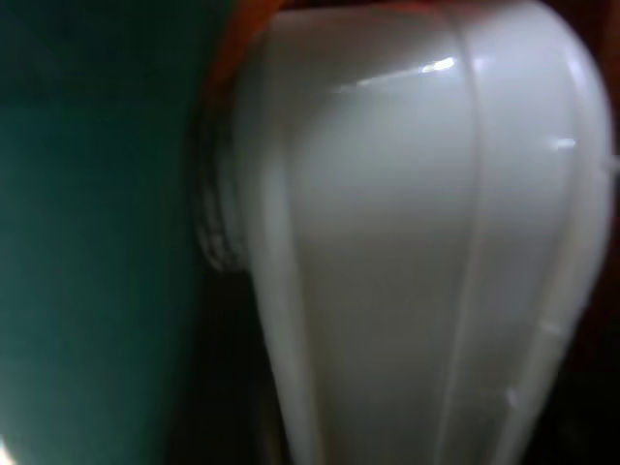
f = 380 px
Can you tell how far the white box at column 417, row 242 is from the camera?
That's 5 cm.

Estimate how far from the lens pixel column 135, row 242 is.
5 cm, roughly.

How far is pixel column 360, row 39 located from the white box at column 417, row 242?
Just about 3 cm.

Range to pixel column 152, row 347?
The camera is 5 cm from pixel column 152, row 347.

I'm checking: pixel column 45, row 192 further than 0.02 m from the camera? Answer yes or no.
yes

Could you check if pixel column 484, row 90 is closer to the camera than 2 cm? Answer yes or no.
no

